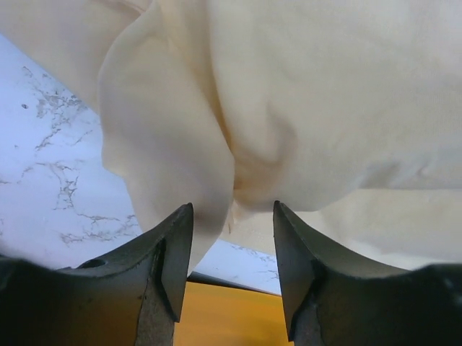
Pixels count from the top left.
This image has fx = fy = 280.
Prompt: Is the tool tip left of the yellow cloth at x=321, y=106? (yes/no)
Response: yes

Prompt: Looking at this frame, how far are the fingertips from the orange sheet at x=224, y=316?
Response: 16.8 centimeters

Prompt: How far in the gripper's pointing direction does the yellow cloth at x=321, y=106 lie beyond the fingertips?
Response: 4.1 centimeters

